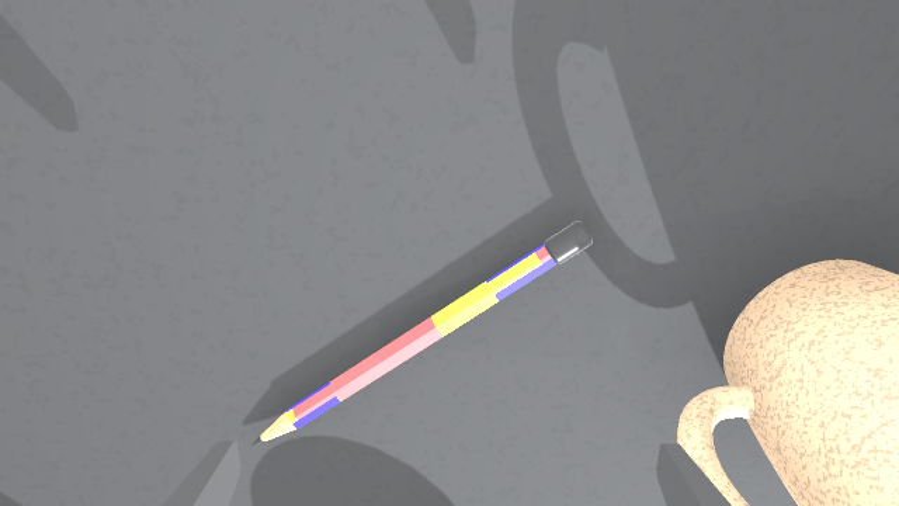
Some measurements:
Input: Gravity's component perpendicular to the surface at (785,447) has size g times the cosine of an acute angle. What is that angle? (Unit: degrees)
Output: 86
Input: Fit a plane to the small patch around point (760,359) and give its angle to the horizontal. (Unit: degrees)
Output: 82
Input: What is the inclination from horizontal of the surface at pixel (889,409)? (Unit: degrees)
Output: 88
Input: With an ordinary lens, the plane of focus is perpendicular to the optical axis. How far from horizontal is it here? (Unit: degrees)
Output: 26
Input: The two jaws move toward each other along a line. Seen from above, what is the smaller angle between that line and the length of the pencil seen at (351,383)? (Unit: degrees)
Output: 35
